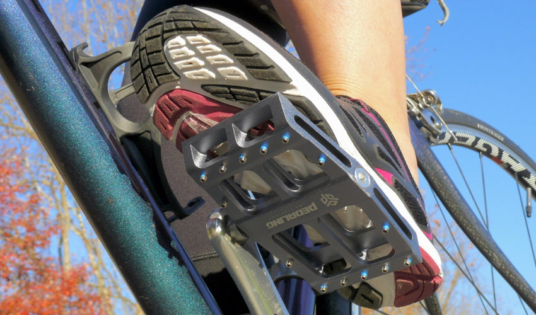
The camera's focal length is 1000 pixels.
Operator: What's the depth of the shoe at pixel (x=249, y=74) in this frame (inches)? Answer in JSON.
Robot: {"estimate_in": 23.4}
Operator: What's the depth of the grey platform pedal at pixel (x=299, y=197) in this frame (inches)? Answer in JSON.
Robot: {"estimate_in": 22.8}
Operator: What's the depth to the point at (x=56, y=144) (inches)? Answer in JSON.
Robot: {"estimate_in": 26.3}
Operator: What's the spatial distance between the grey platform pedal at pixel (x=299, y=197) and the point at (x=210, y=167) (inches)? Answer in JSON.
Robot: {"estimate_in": 2.2}
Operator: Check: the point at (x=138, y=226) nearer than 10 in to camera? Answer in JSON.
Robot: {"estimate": false}
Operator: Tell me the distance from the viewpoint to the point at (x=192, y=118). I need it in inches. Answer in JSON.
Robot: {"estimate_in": 24.3}
